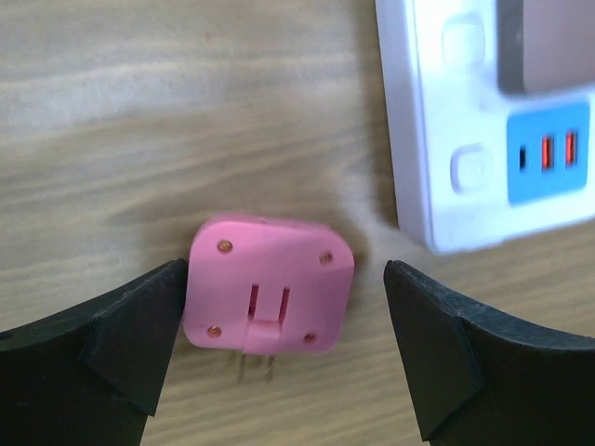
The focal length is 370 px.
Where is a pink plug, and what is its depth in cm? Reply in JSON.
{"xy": [270, 279], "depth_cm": 14.0}
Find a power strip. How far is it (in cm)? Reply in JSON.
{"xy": [495, 166], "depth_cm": 12.9}
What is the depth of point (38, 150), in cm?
13.1
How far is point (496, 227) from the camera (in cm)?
13.6
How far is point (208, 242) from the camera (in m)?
0.134
